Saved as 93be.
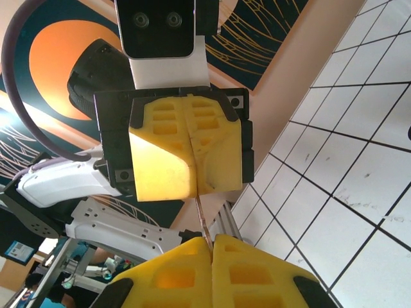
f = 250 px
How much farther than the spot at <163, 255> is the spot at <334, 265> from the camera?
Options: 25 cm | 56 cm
25 cm

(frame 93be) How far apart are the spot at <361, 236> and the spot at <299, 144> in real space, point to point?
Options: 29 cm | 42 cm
29 cm

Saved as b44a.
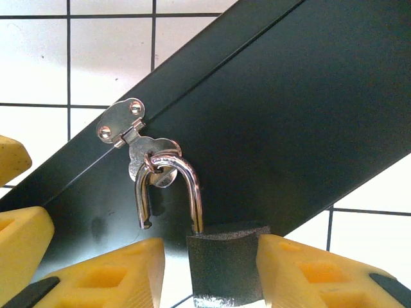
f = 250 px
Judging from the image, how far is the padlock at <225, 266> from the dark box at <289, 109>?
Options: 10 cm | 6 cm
6 cm

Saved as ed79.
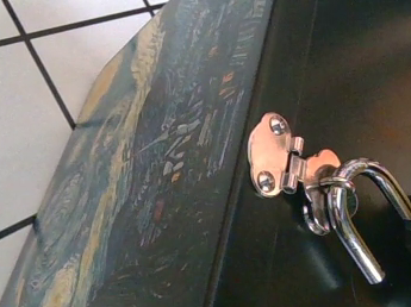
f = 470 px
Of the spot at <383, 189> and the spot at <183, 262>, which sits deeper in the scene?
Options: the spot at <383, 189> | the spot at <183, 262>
the spot at <383, 189>

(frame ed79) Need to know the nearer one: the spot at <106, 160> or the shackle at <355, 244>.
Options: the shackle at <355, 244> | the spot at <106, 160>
the shackle at <355, 244>

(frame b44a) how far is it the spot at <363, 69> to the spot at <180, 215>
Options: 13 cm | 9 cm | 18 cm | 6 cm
9 cm

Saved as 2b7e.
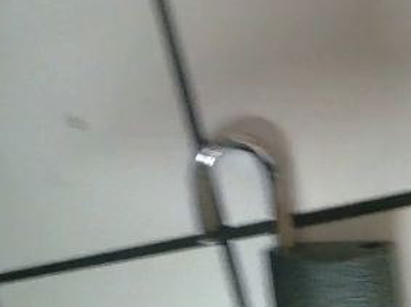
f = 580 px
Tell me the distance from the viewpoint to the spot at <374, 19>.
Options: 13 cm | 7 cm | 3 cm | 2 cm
13 cm

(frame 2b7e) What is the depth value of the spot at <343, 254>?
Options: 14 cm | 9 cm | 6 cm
14 cm

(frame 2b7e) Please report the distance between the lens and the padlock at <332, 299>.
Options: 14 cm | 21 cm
14 cm

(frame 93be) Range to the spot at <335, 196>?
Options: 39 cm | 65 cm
39 cm

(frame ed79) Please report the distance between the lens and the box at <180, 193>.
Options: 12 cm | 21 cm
12 cm

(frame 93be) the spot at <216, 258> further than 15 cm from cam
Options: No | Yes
No

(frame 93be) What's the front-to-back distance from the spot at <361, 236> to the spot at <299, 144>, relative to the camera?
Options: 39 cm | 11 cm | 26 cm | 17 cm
26 cm

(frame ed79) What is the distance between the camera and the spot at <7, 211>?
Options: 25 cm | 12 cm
25 cm

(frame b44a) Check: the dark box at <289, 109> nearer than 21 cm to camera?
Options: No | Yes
Yes

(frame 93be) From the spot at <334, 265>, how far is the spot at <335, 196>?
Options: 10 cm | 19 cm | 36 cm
10 cm

